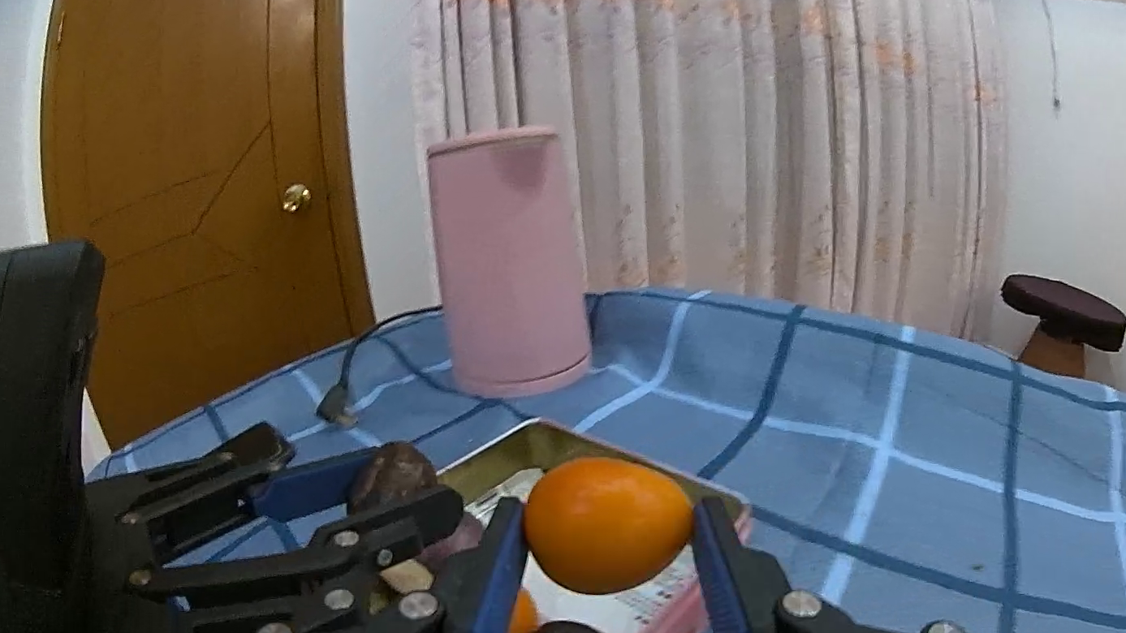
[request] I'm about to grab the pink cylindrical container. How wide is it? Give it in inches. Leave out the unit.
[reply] 5.0
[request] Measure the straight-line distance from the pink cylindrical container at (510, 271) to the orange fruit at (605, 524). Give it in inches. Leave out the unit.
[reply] 12.8
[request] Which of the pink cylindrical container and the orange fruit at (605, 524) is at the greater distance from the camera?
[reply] pink cylindrical container
